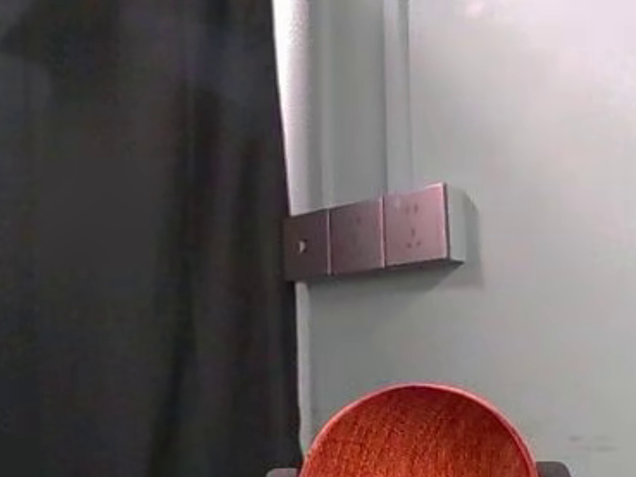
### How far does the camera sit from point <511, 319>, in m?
Around 0.721 metres

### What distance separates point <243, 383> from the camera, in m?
Around 0.886 metres

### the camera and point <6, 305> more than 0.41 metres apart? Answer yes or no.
Yes

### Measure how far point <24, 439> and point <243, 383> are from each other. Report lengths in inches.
Around 10.2 inches

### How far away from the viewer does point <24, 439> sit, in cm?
Around 77.4 centimetres

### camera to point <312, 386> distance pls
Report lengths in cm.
Around 91.5 centimetres

